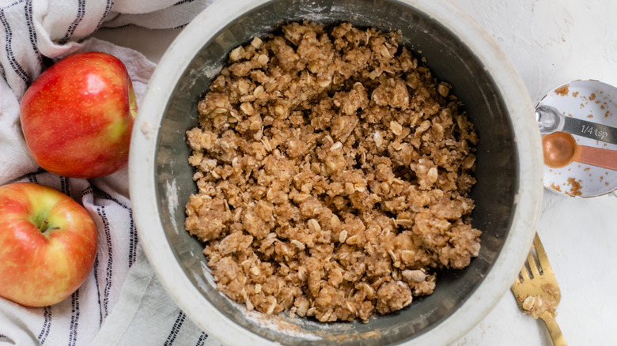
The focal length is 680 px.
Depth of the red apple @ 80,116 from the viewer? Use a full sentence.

The photo places the red apple @ 80,116 at a depth of 383 mm.

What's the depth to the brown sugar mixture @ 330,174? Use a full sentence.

The brown sugar mixture @ 330,174 lies at roughly 387 mm from the camera.

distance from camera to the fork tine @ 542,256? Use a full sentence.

Relative to the camera, the fork tine @ 542,256 sits at a depth of 429 mm.

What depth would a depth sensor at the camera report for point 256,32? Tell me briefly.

Point 256,32 has a depth from the camera of 371 mm.

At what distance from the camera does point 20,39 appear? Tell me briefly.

Looking through the camera, point 20,39 is about 396 mm away.

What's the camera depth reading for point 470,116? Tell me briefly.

Looking through the camera, point 470,116 is about 382 mm away.

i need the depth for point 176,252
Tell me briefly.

Point 176,252 lies at roughly 354 mm from the camera.

